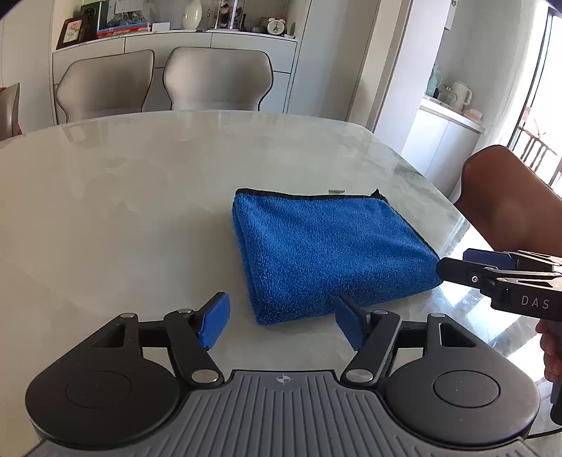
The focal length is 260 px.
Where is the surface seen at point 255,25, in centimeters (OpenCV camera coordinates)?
(-15.7, -121.4, 114.5)

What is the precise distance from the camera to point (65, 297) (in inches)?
6.17

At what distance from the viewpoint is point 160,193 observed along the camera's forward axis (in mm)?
277

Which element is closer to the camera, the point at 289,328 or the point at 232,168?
the point at 289,328

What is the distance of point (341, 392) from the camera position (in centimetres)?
5.4

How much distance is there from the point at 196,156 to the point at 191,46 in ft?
3.261

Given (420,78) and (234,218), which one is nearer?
(234,218)

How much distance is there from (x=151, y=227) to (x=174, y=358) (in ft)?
0.648

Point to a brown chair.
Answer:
[509, 204]

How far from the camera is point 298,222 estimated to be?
250mm

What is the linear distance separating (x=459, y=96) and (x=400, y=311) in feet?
7.586

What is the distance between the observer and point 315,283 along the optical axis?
187mm

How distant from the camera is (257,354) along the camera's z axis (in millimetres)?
166

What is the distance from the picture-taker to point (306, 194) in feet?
1.070

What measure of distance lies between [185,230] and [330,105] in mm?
1352

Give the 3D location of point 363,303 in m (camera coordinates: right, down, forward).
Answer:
(0.065, 0.054, 0.202)

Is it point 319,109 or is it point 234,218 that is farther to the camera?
point 319,109

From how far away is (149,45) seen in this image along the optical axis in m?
0.846
